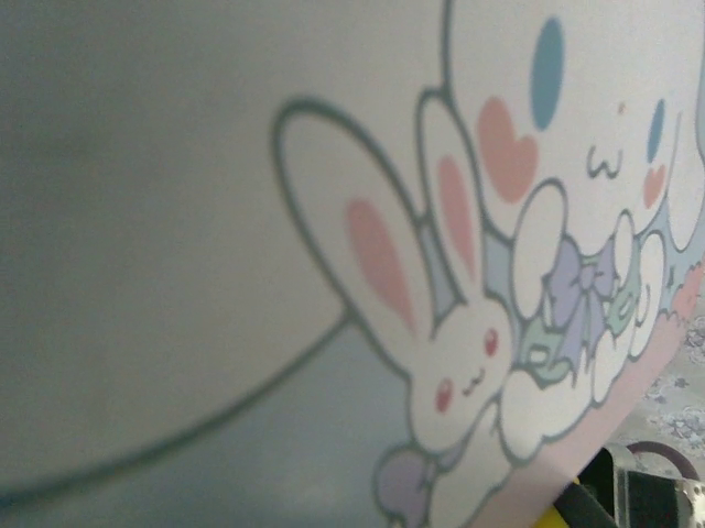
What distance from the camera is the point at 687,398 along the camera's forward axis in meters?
0.492

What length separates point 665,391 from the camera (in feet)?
1.648

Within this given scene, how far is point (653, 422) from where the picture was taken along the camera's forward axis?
19.69 inches

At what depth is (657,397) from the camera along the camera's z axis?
0.504 m

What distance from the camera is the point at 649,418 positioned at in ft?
1.651

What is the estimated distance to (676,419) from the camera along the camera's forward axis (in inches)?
19.37
